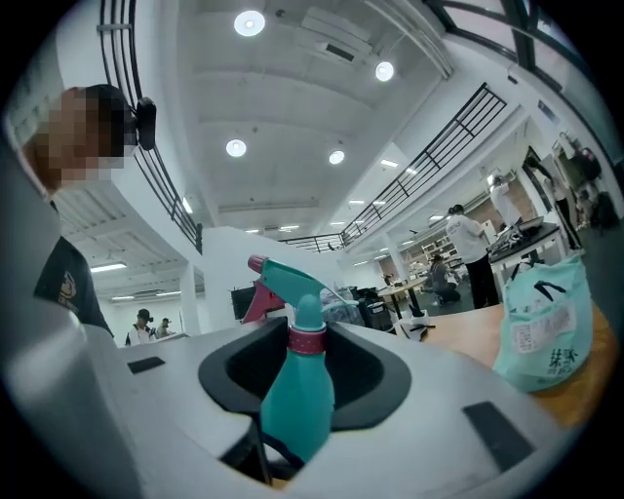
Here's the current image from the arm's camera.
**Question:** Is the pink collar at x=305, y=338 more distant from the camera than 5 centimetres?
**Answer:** Yes.

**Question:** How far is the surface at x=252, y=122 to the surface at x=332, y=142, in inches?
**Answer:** 95.3 inches.

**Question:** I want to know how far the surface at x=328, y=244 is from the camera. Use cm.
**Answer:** 594.4 centimetres.

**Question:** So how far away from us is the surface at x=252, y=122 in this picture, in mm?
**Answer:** 2838 millimetres.

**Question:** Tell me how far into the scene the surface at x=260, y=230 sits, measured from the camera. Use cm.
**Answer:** 623.0 centimetres.

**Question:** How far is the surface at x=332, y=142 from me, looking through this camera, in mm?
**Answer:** 3965 millimetres.

